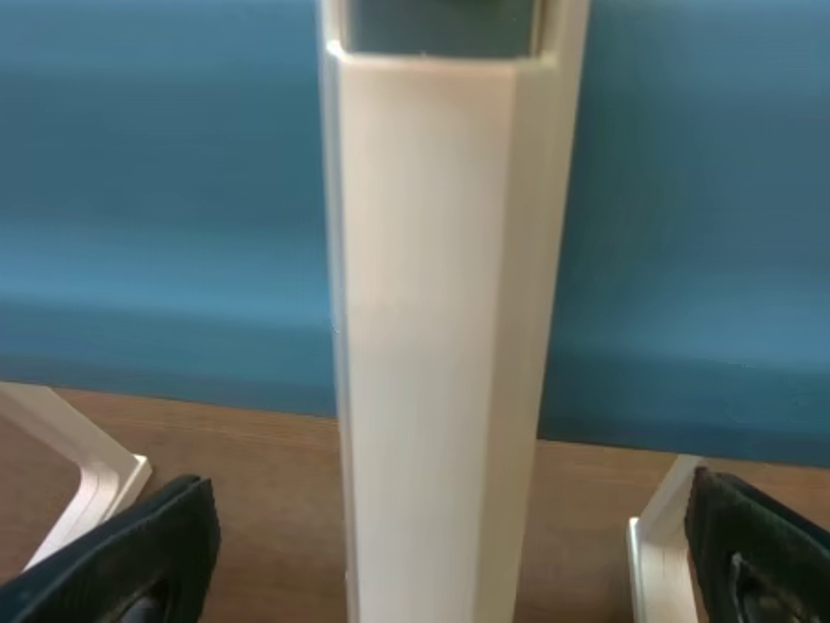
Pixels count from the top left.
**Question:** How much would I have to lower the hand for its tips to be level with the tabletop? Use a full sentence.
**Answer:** The tool tip's height over the tabletop is 21.0 cm.

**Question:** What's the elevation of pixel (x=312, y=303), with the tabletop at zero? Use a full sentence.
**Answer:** Relative to the tabletop, the height of pixel (x=312, y=303) is 23.3 cm.

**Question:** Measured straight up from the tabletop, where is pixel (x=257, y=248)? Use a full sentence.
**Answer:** Measured up from the tabletop, pixel (x=257, y=248) is at 24.0 cm.

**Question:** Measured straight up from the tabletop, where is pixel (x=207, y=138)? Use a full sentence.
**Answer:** Relative to the tabletop, the height of pixel (x=207, y=138) is 25.7 cm.

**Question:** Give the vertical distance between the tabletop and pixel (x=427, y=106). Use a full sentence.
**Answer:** Measured up from the tabletop, pixel (x=427, y=106) is at 27.6 cm.

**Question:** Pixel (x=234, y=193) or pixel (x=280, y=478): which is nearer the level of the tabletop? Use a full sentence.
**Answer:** Of pixel (x=234, y=193) and pixel (x=280, y=478), pixel (x=280, y=478) is lower.

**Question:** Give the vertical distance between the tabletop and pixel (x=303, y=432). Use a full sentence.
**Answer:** Measured up from the tabletop, pixel (x=303, y=432) is at 0.0 cm.

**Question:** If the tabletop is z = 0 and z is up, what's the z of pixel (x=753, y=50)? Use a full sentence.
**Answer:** Measured up from the tabletop, pixel (x=753, y=50) is at 27.3 cm.

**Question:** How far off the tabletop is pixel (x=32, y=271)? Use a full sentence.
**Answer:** Relative to the tabletop, the height of pixel (x=32, y=271) is 23.4 cm.

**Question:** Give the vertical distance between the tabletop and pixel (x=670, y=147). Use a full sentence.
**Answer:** Measured up from the tabletop, pixel (x=670, y=147) is at 26.0 cm.

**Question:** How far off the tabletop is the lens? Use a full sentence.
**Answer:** The camera is 29.6 cm above the tabletop.

